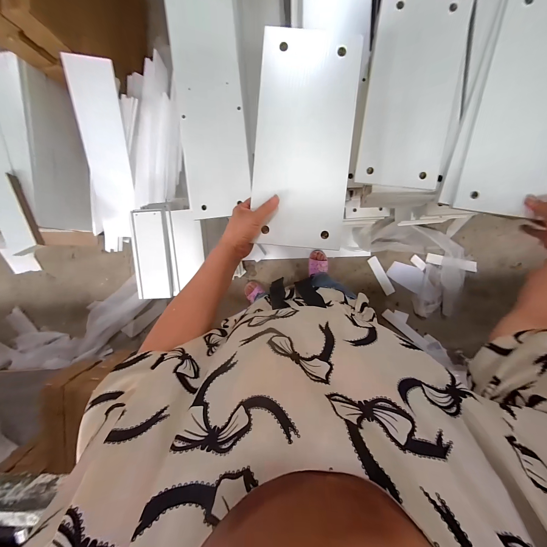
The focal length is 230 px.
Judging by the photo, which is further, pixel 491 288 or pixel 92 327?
pixel 92 327

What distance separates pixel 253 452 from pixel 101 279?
1557mm

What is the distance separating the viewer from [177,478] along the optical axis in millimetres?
140

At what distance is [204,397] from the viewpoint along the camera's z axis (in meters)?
0.18

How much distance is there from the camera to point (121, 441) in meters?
0.16

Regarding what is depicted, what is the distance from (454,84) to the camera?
455 millimetres

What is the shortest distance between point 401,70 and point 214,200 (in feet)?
1.60

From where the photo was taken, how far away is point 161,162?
1108 mm

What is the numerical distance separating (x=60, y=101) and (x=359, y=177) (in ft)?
4.59

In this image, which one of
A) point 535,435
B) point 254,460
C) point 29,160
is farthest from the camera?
point 29,160

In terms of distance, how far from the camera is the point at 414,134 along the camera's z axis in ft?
1.56

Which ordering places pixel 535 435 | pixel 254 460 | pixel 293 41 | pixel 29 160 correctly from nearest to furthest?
pixel 254 460
pixel 535 435
pixel 293 41
pixel 29 160

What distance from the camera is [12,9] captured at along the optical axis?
2.344 ft

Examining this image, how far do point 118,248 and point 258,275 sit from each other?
0.74 m

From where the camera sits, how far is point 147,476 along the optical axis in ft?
0.47

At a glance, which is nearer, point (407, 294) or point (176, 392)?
point (176, 392)

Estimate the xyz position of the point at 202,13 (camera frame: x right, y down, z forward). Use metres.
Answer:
(-0.168, -0.620, 0.550)

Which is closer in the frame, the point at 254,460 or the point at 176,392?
the point at 254,460

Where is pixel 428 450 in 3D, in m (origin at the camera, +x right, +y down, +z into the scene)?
(0.104, 0.119, 0.155)

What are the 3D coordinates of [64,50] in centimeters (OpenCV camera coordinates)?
(-75.3, -80.3, 83.3)

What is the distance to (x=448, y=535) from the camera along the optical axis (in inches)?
4.65

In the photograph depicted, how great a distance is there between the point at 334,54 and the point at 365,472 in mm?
544

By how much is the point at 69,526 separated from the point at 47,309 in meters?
1.82
